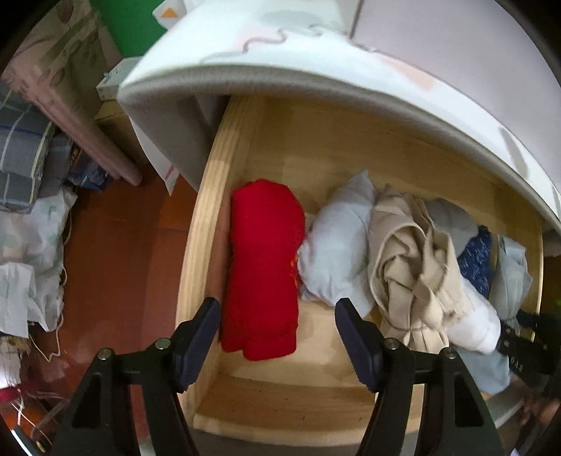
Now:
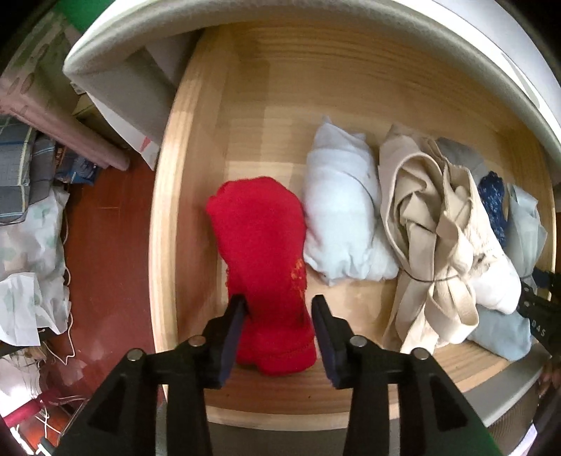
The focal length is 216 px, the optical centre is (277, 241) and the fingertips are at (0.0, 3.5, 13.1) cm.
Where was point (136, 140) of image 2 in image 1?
[163, 166]
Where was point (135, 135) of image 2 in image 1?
[163, 161]
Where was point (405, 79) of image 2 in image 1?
[411, 136]
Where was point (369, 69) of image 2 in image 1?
[378, 125]
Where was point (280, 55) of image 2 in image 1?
[302, 105]
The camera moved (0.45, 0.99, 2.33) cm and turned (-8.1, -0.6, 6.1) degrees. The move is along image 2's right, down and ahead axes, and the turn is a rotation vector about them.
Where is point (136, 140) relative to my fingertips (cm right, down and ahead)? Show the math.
Match in image 1: (163, 166)
Lens distortion: too large to triangulate
Estimated depth ≈ 15.3 cm
Right of the camera ≈ -13.1 cm
Down from the camera ≈ -9.3 cm
From the fingertips = (right, down, depth) - fingertips = (-13.1, -9.3, 15.3) - (0.0, 3.5, 13.1) = (-13.1, -12.8, 2.2) cm
Between the fingers? no
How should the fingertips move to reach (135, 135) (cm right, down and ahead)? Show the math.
Match in image 1: (163, 161)
Lens distortion: too large to triangulate
Estimated depth ≈ 14.4 cm
Right of the camera ≈ -12.7 cm
Down from the camera ≈ -9.4 cm
From the fingertips = (right, down, depth) - fingertips = (-12.7, -9.4, 14.4) - (0.0, 3.5, 13.1) = (-12.7, -12.9, 1.3) cm
Between the fingers? no
